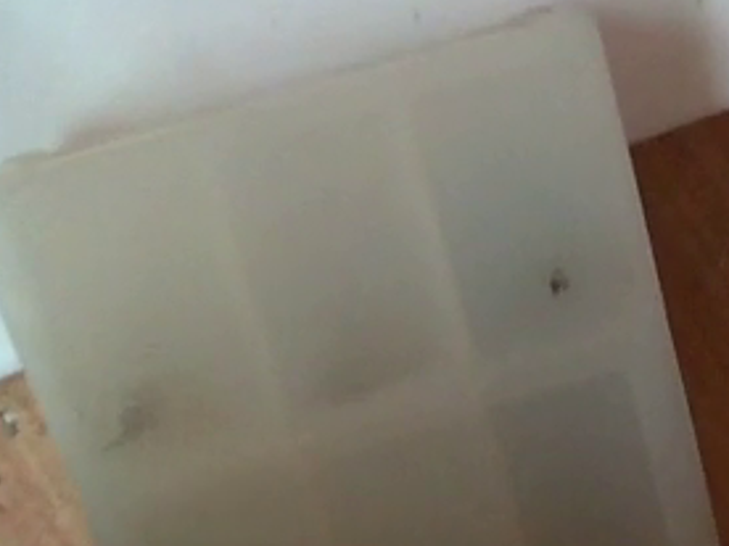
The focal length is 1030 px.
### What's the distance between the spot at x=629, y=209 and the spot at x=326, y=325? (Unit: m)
0.025 m.

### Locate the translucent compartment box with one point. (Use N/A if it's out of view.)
x=392, y=423

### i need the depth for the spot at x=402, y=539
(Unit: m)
0.082 m.

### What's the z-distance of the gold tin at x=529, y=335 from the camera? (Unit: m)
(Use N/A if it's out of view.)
N/A

